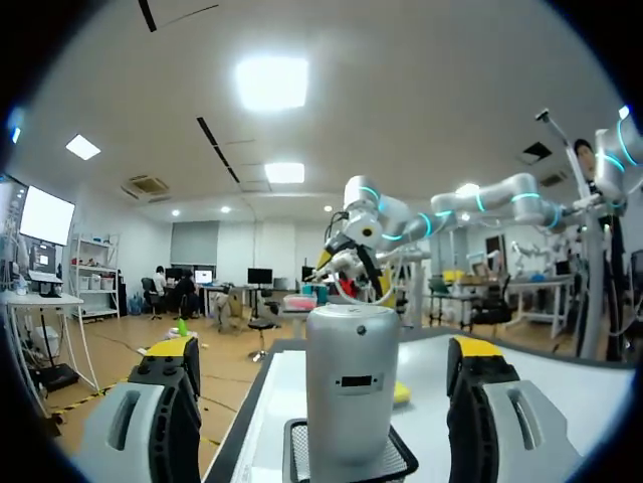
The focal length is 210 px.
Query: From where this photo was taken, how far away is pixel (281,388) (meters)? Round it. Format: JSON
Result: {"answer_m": 0.33}
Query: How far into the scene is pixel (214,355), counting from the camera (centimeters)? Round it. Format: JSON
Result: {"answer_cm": 209}
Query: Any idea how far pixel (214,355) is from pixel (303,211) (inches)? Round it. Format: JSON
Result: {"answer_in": 139}
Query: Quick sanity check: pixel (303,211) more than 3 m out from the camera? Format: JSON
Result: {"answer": true}
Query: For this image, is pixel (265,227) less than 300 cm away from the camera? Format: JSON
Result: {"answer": false}
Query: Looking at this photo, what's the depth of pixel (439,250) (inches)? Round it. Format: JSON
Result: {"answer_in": 187}
